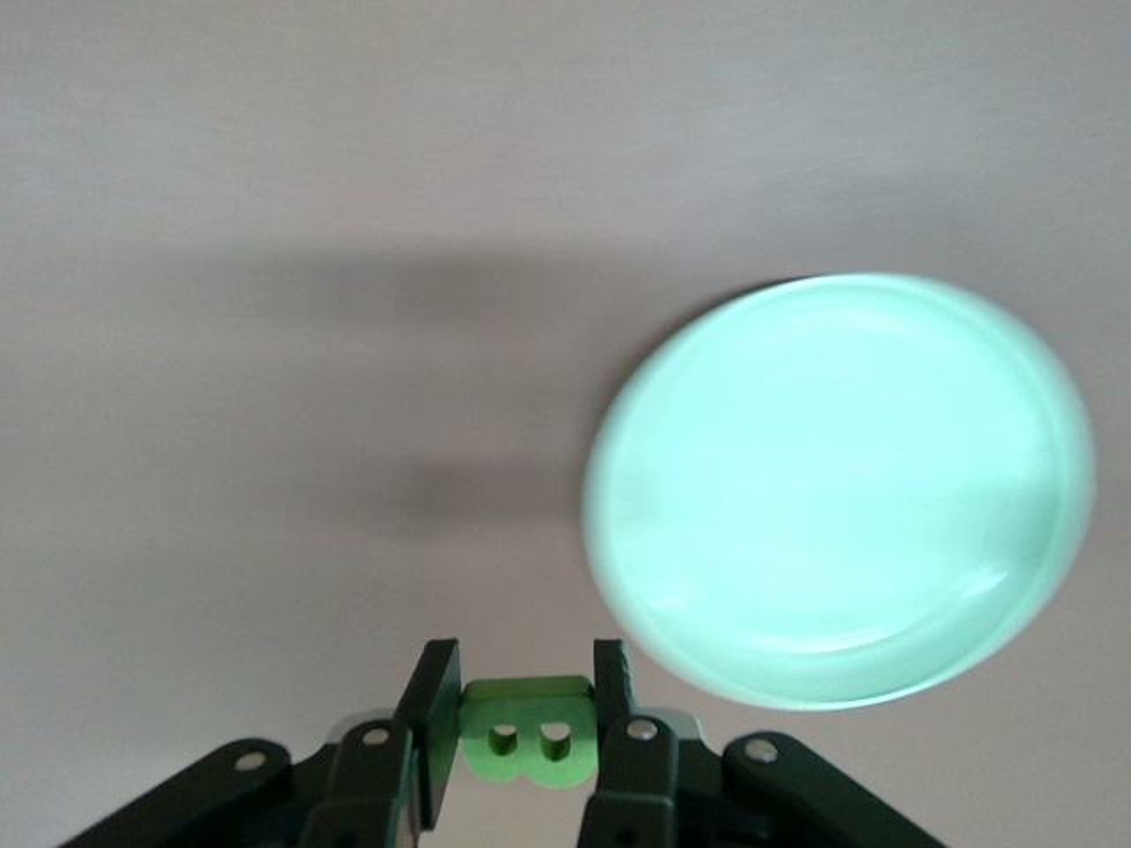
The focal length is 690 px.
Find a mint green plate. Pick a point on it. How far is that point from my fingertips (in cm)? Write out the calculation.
Where the fingertips would meet: at (524, 675), depth ~ 16.4 cm
Mint green plate: at (838, 477), depth ~ 30.2 cm
Forward = object depth - fingertip depth = 30.2 - 16.4 = 13.8 cm
Right of the fingertips ~ 13.0 cm
Down from the fingertips ~ -3.7 cm
Straight-line distance = sqrt(forward**2 + right**2 + down**2) = sqrt(13.8**2 + 13.0**2 + (-3.7)**2) = 19.3 cm
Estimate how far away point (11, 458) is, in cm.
33.4
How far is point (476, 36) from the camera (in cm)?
26.4
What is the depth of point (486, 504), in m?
0.322
